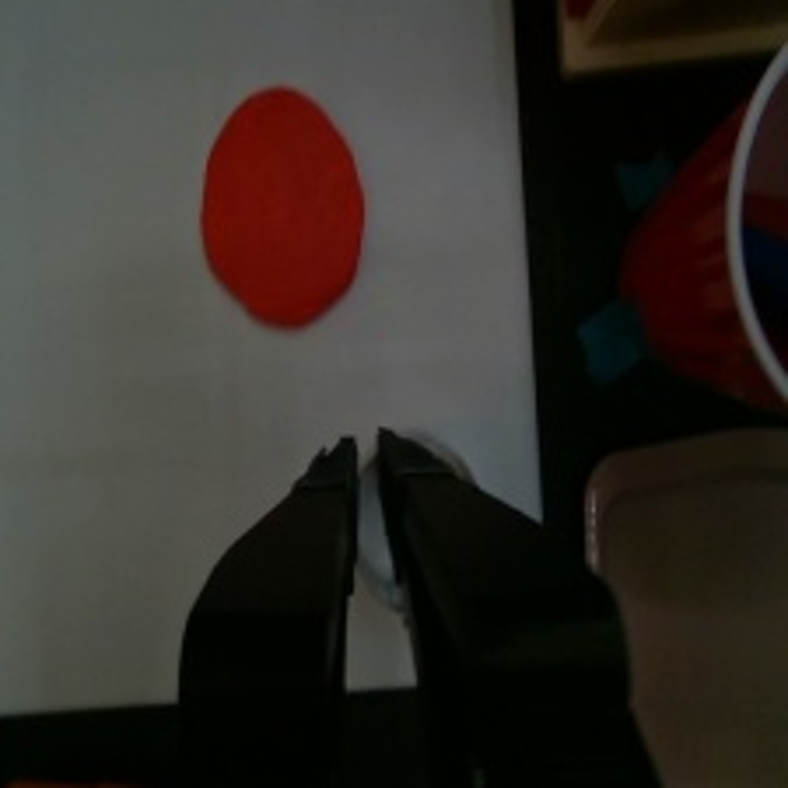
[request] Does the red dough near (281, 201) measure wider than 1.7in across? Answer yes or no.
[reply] Yes
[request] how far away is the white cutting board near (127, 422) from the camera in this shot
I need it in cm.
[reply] 25.7cm
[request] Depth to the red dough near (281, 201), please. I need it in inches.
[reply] 10.0in
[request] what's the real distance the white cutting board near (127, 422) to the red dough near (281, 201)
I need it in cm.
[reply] 10.6cm
